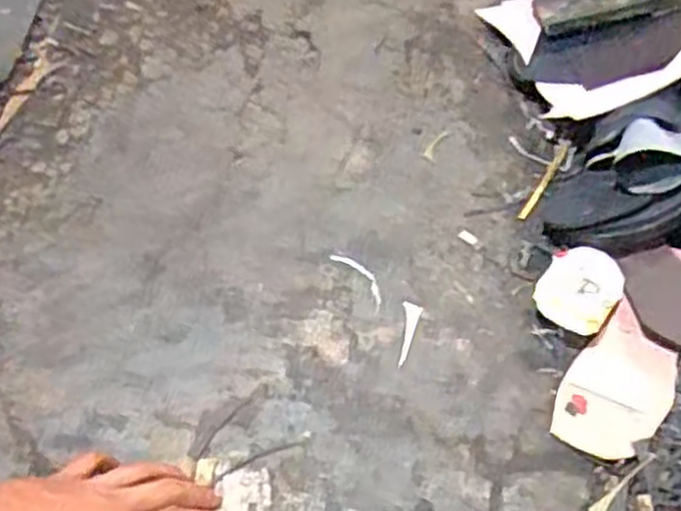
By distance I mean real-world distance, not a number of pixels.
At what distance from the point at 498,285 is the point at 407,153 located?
0.608 feet

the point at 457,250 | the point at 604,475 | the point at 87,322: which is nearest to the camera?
the point at 604,475

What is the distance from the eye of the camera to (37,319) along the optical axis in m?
0.695

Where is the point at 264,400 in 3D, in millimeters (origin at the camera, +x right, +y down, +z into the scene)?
(-63, 123, 662)

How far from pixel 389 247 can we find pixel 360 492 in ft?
0.812

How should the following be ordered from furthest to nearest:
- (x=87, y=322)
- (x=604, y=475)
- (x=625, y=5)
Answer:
1. (x=625, y=5)
2. (x=87, y=322)
3. (x=604, y=475)

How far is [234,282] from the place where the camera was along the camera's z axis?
73.6 cm

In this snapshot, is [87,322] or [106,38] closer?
[87,322]

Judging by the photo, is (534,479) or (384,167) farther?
(384,167)

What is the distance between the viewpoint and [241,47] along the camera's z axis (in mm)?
944

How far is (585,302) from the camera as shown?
0.719 meters

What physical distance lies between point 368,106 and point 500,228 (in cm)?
21.7

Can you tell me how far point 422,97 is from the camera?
3.028 feet

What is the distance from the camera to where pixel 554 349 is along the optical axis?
709mm

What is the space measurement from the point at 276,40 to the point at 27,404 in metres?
0.513

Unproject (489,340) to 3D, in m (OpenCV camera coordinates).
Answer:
(0.140, 0.080, 0.718)

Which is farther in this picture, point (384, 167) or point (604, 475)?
point (384, 167)

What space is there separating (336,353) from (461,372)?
0.115 meters

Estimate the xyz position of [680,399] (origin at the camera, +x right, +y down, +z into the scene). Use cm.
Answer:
(30.8, 12.9, 67.3)

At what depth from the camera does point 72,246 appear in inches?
29.35

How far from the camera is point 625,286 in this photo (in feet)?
2.424

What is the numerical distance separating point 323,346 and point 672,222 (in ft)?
1.193

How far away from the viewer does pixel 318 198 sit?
0.800 metres
